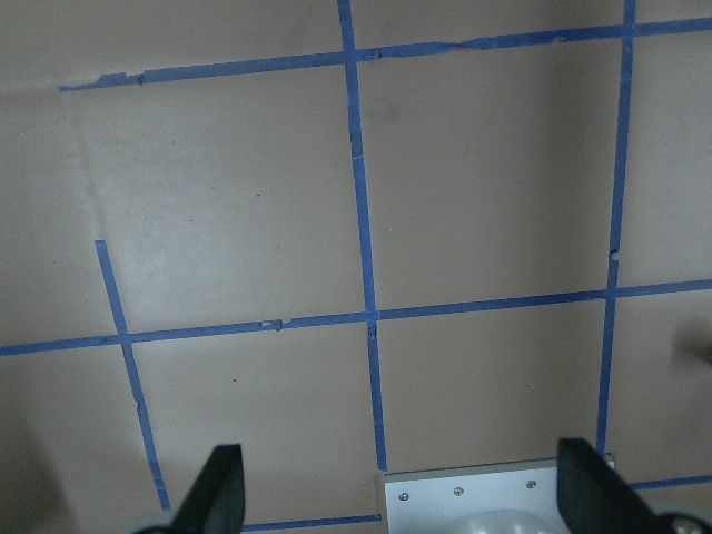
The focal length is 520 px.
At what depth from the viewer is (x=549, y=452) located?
56.4 centimetres

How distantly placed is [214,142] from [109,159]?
0.10m

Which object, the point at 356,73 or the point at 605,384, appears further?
the point at 605,384

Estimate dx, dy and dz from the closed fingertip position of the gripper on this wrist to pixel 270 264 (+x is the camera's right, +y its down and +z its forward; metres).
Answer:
(-0.095, -0.060, 0.333)

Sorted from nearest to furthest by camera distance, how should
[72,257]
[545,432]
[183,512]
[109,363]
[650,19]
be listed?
[183,512]
[650,19]
[72,257]
[109,363]
[545,432]

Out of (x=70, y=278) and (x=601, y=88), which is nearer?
(x=601, y=88)

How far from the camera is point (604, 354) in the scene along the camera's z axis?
0.53 metres

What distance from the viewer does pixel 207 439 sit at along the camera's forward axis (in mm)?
550

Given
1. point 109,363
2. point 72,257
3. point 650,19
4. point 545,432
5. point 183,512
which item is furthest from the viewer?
point 545,432

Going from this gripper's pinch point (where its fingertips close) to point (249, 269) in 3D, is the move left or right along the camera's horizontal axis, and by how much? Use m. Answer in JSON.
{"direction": "left", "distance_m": 0.115}

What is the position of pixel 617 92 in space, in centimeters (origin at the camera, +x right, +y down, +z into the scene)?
(22.8, -15.3, 45.3)

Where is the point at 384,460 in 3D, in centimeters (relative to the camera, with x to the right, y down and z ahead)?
(2.8, 21.0, 56.2)

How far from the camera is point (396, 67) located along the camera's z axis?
1.454 ft

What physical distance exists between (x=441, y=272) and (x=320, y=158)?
15.7 centimetres

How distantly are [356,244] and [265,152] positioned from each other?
11.7 centimetres

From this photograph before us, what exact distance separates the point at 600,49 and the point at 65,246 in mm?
511

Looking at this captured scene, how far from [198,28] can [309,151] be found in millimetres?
135

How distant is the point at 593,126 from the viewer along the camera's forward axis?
1.515 feet

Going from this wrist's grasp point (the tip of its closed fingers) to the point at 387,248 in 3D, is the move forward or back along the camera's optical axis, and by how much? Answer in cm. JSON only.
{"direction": "forward", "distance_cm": 33.1}

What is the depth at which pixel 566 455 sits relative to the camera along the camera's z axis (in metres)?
0.14

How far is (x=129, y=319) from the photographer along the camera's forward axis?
50.7 cm

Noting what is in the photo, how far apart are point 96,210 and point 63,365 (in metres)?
0.17

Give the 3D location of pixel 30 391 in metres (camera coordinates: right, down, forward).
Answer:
(-0.336, 0.127, 0.527)

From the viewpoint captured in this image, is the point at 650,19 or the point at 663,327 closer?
the point at 650,19

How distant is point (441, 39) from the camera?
437 millimetres

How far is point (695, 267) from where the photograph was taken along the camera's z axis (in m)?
0.50

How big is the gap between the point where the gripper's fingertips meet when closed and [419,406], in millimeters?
397
